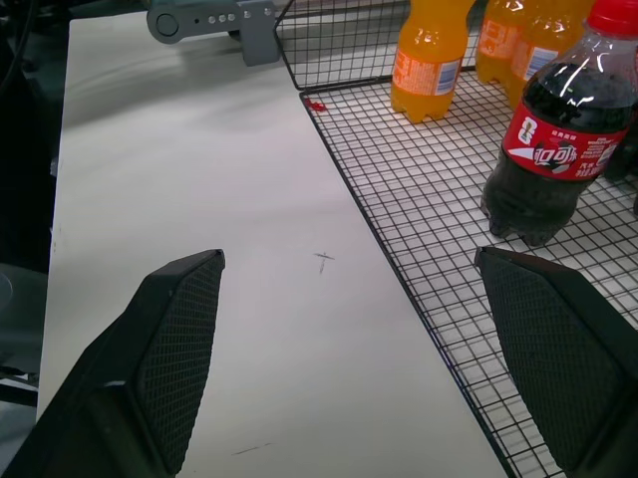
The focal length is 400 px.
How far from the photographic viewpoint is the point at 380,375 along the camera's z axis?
220 mm

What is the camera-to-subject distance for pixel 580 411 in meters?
0.07

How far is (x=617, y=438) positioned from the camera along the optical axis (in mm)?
60

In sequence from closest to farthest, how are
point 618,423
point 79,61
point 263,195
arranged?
1. point 618,423
2. point 263,195
3. point 79,61

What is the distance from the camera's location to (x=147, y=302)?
0.232ft

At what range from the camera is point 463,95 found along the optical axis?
430 millimetres

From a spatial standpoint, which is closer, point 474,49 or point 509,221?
point 509,221

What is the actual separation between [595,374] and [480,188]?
0.938ft

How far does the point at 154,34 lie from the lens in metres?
0.41

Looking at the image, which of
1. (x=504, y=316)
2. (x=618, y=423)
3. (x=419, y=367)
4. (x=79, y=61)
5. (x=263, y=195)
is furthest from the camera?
(x=79, y=61)

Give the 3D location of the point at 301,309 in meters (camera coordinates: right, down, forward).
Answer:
(-0.009, 0.044, 0.248)

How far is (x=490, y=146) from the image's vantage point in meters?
0.36

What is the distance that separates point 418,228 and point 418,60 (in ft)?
0.53

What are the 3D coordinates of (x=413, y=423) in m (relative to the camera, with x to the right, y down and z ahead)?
(0.051, 0.096, 0.203)

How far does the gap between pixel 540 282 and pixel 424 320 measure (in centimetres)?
17.5

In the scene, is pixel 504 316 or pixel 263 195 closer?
pixel 504 316

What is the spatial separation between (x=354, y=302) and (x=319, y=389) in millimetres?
61

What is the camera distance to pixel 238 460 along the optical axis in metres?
0.19

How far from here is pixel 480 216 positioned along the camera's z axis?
11.94 inches

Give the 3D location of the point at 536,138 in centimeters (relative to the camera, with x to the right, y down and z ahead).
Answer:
(13.4, -6.1, 23.7)

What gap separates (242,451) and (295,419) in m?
0.03

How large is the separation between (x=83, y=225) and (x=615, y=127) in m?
0.36

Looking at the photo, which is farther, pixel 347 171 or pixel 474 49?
pixel 474 49
